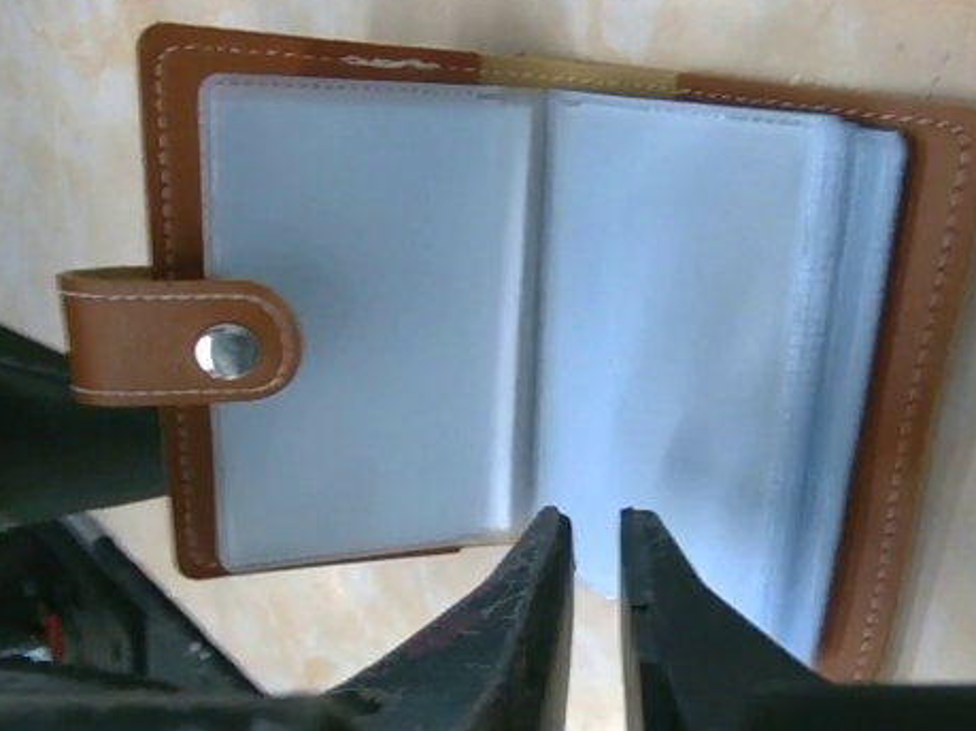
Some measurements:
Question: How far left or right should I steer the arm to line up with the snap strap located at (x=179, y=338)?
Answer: Left: 3 inches

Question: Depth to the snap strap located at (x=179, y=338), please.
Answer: 6 inches

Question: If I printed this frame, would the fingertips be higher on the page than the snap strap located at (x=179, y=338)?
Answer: No

